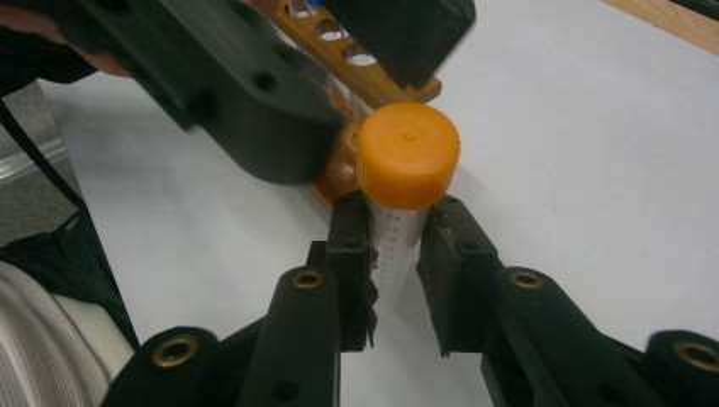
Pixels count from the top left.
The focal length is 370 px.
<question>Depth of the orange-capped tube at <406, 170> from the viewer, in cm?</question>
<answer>That's 5.7 cm.</answer>
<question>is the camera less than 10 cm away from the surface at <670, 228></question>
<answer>No.</answer>
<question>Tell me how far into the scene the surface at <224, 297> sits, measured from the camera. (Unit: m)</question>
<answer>Close to 0.217 m.</answer>
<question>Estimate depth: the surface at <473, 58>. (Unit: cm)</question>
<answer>Around 33.3 cm.</answer>
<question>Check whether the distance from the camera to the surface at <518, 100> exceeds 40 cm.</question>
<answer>No.</answer>
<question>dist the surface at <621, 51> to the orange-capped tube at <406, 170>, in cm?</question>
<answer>Straight line: 38.6 cm.</answer>
